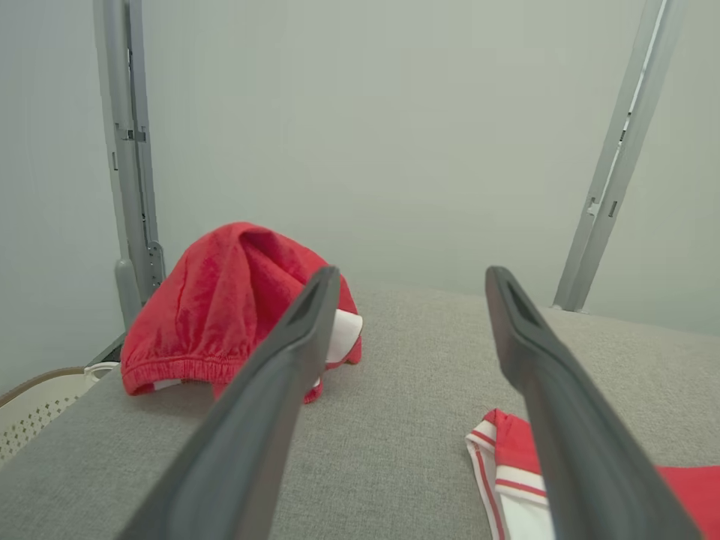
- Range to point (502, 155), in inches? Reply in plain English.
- From the lens, point (502, 155) is about 28.3 inches away.
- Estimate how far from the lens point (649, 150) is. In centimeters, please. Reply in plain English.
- From the lens, point (649, 150) is about 66.4 centimeters away.
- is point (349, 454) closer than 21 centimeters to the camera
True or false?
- false
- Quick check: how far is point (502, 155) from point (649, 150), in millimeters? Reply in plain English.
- The distance of point (502, 155) from point (649, 150) is about 297 millimeters.
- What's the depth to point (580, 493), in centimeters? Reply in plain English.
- Seen from the camera, point (580, 493) lies at a depth of 5.4 centimeters.
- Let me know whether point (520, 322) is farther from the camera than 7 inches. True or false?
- false
